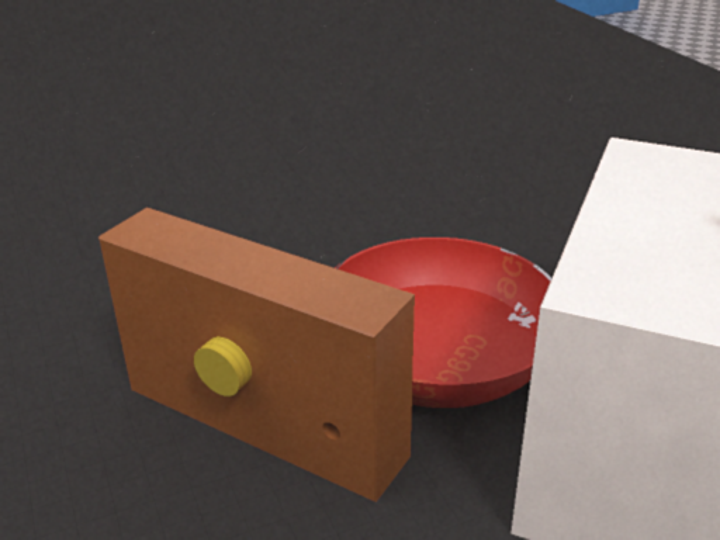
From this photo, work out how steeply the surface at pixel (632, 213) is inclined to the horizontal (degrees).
0
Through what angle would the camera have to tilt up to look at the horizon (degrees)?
33
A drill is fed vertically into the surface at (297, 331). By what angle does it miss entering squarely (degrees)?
90
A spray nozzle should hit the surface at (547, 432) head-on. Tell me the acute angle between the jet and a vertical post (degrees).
90
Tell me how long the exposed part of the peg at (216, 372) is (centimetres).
0.6
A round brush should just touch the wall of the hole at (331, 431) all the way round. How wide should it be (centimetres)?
0.6
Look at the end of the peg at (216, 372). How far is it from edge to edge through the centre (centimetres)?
1.7
